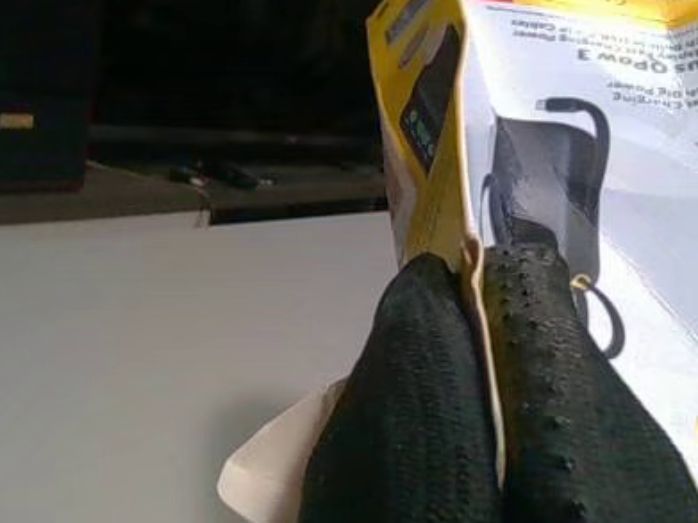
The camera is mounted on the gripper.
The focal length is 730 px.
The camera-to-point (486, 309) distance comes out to 79 mm.
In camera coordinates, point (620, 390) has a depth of 68 mm.
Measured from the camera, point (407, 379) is 66 mm away.
